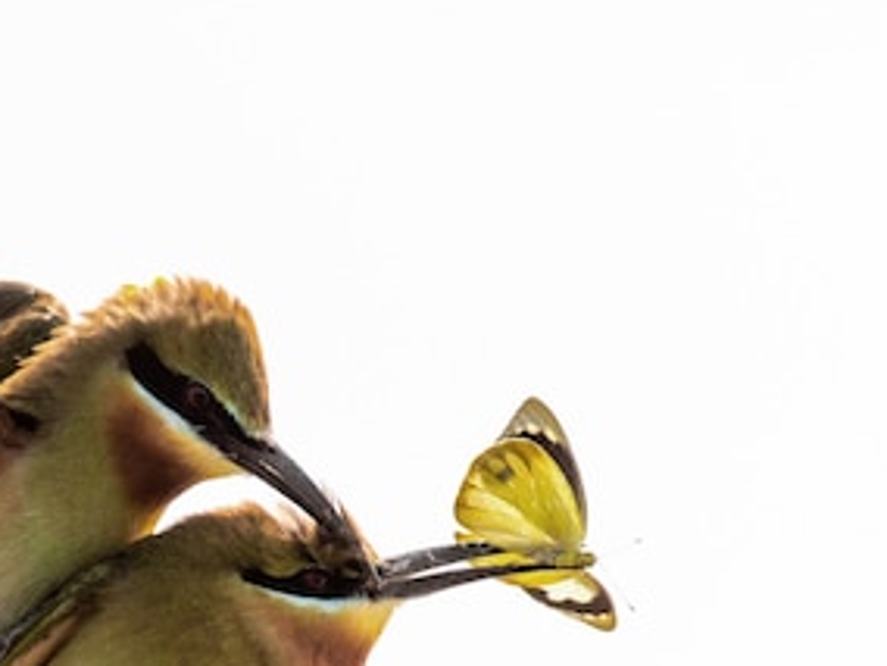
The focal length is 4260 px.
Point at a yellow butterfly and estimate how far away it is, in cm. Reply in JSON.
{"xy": [535, 517], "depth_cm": 79.1}
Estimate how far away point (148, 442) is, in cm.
82.1
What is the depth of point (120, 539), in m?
0.842
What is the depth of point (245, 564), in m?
0.838
